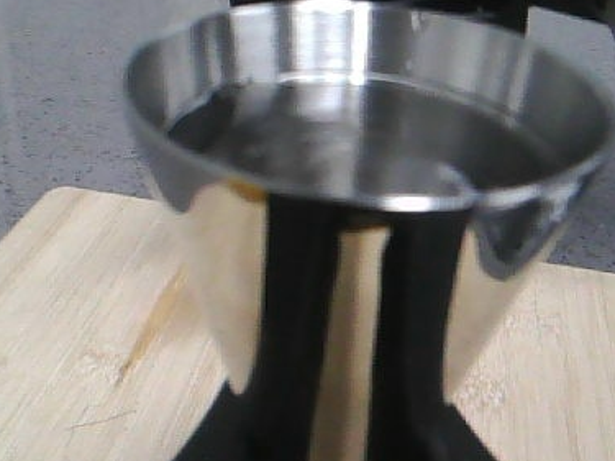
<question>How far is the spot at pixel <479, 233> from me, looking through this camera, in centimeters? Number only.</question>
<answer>6.6</answer>
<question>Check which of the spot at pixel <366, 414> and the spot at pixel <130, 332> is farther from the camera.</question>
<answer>spot at pixel <130, 332></answer>
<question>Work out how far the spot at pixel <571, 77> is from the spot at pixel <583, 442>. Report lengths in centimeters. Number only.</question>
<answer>19.5</answer>
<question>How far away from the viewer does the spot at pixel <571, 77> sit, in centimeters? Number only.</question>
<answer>9.3</answer>
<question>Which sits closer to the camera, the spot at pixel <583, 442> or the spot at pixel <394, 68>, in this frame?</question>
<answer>spot at pixel <394, 68></answer>
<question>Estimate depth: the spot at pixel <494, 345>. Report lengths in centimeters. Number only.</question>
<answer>29.4</answer>
